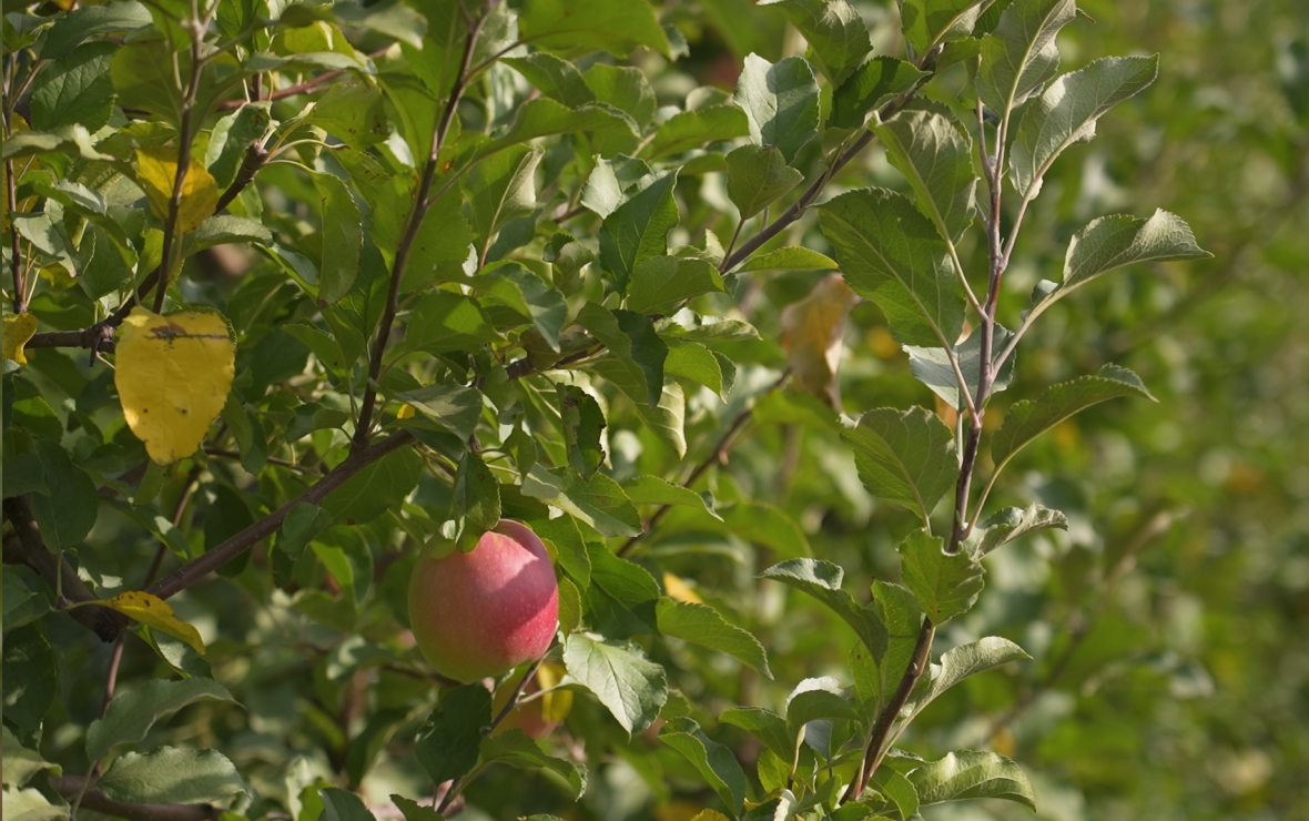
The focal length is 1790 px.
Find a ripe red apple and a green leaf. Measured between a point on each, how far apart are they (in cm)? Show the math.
Ripe red apple: pixel (485, 602), depth: about 84.3 cm
Green leaf: pixel (1059, 408), depth: about 80.8 cm
Difference in the image plane: about 27.9 cm
Depth difference = 84.3 - 80.8 = 3.5 cm
Total distance = sqrt(difference in the image plane^2 + depth difference^2) = sqrt(27.9^2 + 3.5^2) = 28.1 cm
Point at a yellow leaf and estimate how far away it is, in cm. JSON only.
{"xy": [173, 377], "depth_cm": 76.3}
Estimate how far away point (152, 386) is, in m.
0.759
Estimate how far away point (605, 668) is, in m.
0.851
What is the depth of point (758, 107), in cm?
87.0
